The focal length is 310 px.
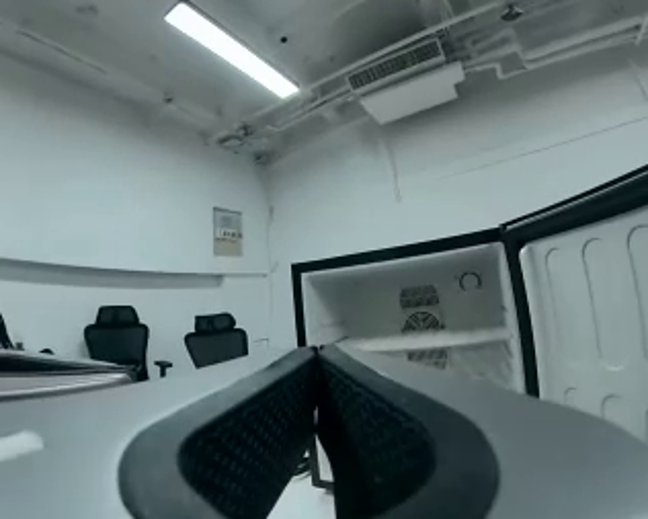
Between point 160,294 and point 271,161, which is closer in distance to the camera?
point 160,294

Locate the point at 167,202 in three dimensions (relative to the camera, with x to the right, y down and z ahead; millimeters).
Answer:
(-1599, -543, 2918)

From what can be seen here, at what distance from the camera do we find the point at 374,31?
2.345 metres

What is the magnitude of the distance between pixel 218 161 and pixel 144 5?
6.382 ft

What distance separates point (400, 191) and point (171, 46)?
2.612m

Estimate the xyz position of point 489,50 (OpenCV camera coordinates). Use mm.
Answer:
(1412, -1706, 2039)

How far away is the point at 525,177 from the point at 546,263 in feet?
8.619

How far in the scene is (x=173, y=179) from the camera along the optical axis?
2983 millimetres

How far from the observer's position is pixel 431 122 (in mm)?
2836

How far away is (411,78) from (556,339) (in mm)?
2598

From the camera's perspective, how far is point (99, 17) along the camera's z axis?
1685 millimetres

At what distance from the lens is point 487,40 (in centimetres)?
201.3

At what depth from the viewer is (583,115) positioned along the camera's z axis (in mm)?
2053

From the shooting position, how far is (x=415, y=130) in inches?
115.69

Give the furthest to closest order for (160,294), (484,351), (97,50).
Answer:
(160,294) → (97,50) → (484,351)

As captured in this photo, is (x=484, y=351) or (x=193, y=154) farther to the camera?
(x=193, y=154)

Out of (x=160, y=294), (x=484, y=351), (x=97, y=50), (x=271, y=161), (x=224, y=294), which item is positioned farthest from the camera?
(x=271, y=161)

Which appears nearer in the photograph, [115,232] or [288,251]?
[115,232]

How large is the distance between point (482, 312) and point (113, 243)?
9.400 feet

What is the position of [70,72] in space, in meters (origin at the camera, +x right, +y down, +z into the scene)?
(-2.321, -1.574, 2.002)

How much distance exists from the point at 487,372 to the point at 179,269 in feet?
9.730

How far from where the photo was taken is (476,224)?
265.1cm

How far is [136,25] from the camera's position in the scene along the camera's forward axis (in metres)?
1.869
